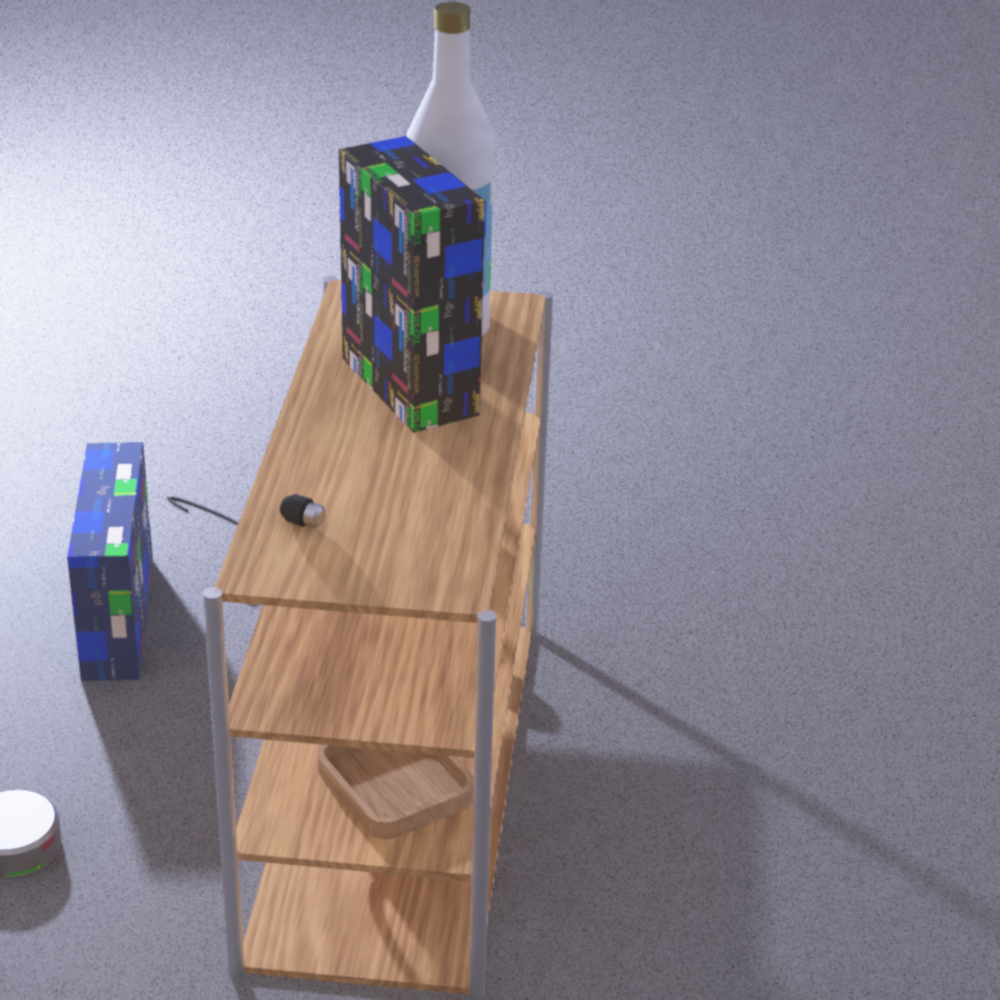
The plug seen at (302, 511) sits 161 centimeters from the camera.
The range from the camera to the tray seen at (395, 787) is 176 centimeters.
Measured in 3D, the distance from the box seen at (111, 561) to the tray seen at (395, 787) is 43 centimeters.
Along the camera's viewing axis, the box seen at (111, 561) is 201 centimeters out.
